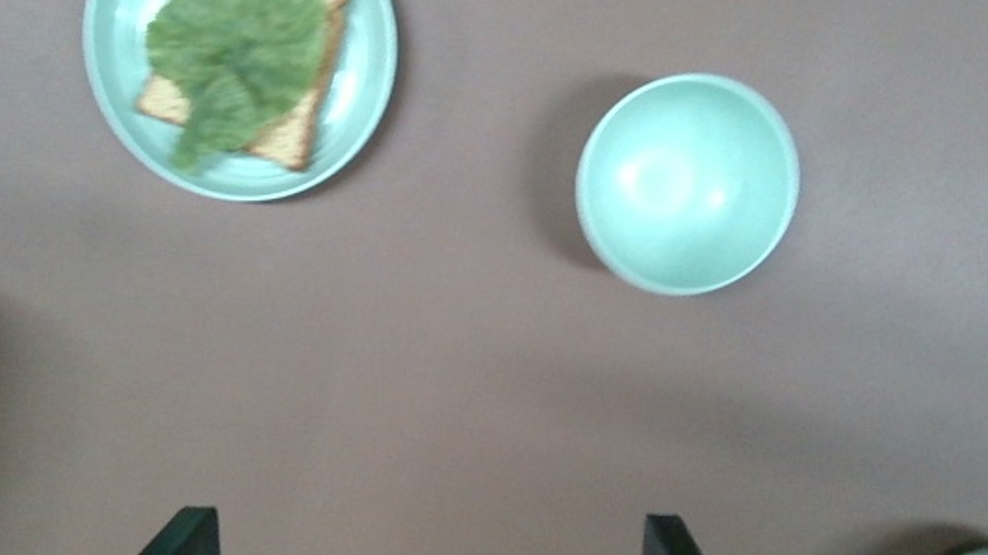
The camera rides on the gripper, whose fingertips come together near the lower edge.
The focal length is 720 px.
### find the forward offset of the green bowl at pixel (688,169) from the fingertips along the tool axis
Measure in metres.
0.332 m

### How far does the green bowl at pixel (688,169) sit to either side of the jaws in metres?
0.152 m to the right

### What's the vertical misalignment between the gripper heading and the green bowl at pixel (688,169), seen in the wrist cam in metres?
0.109 m up

